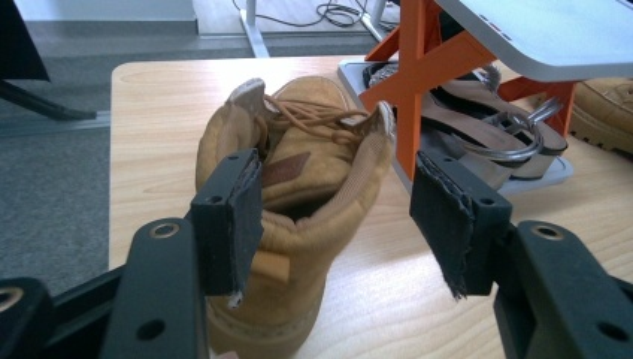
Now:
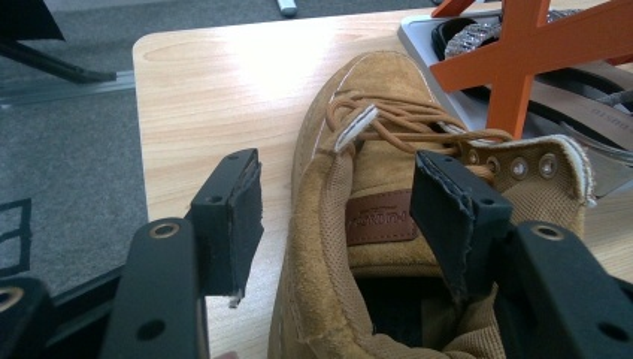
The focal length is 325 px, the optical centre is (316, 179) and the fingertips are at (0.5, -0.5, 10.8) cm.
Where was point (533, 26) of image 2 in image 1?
[417, 57]
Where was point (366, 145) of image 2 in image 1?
[286, 134]
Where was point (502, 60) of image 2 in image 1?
[400, 85]
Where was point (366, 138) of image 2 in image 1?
[284, 127]
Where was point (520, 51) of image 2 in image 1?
[410, 77]
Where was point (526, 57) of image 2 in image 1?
[414, 81]
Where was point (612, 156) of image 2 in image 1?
[483, 154]
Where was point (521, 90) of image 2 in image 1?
[414, 106]
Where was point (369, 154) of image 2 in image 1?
[287, 140]
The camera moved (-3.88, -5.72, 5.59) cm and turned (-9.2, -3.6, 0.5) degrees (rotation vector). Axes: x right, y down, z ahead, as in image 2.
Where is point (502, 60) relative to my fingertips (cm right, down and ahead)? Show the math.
Same point in image 1: (400, 85)
Lens distortion: small
Without the rotation = (400, 85) rotated by (9.2, 3.6, -0.5) degrees = (427, 22)
Disparity in x = 427 - 502 = -75 px
Pixels from centre = 427 - 316 = 111 px
Depth = (focal length * move right - pixels from centre * move ahead) / disparity = (325 * (-3.88) - 111 * 5.59) / (-75) = (-1261 - 620.49) / (-75) = -1881.49 / (-75) = 25.1 cm
Right of the camera: about 14.5 cm
Down from the camera: about -9.3 cm
Offset = (right, down, depth) - fingertips = (14.5, -9.3, 25.1) - (0.5, -0.5, 10.8) = (14.0, -8.8, 14.3) cm
Between the fingers? no
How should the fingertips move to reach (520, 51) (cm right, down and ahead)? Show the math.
Same point in image 1: (410, 77)
Lens distortion: small
Without the rotation = (410, 77) rotated by (9.2, 3.6, -0.5) degrees = (439, 12)
Disparity in x = 439 - 520 = -81 px
Pixels from centre = 439 - 316 = 123 px
Depth = (focal length * move right - pixels from centre * move ahead) / disparity = (325 * (-3.88) - 123 * 5.59) / (-81) = (-1261 - 687.57) / (-81) = -1948.57 / (-81) = 24.1 cm
Right of the camera: about 15.3 cm
Down from the camera: about -9.6 cm
Offset = (right, down, depth) - fingertips = (15.3, -9.6, 24.1) - (0.5, -0.5, 10.8) = (14.8, -9.1, 13.3) cm
Between the fingers? no
